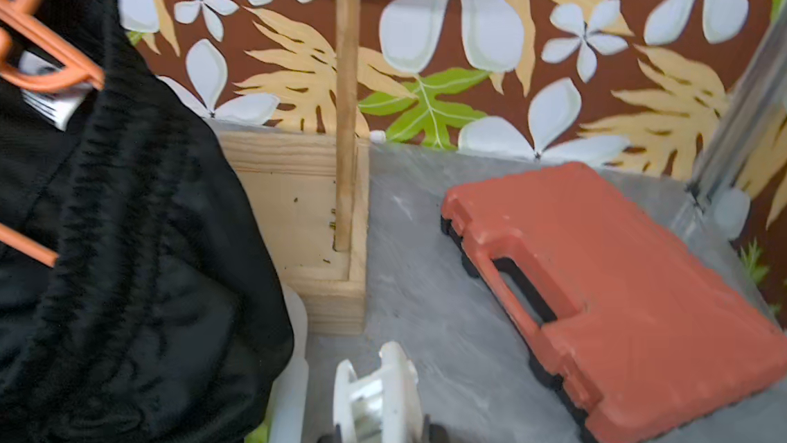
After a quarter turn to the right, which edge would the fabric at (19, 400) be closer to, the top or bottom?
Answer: top
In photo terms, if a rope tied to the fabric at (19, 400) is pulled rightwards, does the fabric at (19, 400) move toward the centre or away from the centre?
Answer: toward the centre
